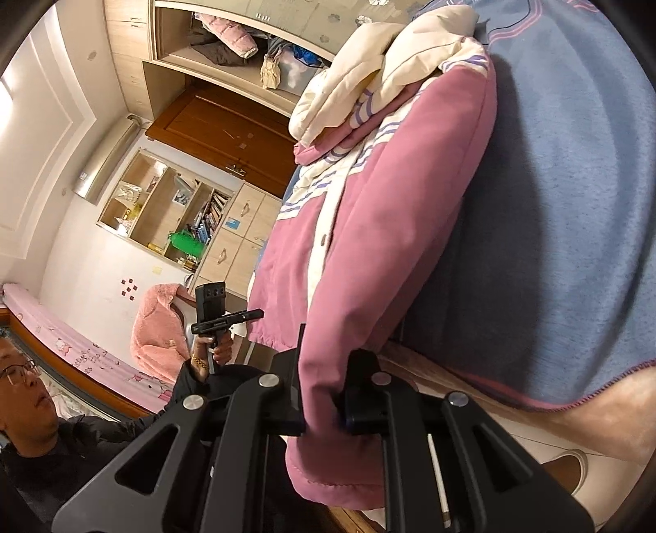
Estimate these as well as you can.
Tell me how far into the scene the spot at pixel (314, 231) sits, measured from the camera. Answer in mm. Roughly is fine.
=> 356
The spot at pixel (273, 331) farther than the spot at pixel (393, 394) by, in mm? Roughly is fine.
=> 381
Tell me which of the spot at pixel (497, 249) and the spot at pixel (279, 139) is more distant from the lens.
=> spot at pixel (279, 139)
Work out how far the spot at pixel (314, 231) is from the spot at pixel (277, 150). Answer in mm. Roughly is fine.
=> 2205
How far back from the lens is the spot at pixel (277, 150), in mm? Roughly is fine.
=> 2225
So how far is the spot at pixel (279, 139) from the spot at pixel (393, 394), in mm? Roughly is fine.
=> 2587
